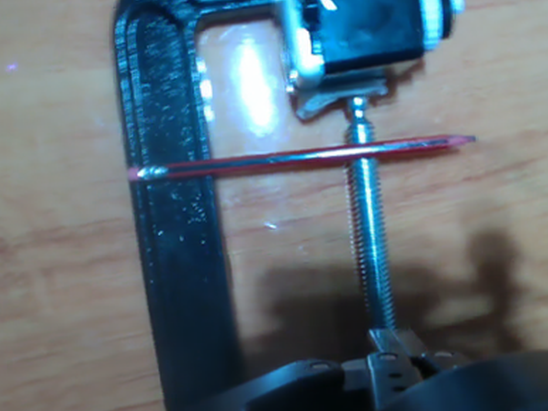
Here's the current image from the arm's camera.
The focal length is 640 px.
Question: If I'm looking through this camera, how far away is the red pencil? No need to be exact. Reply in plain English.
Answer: It's about 33 cm away.

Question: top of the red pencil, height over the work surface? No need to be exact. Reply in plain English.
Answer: It reaches 3 cm.

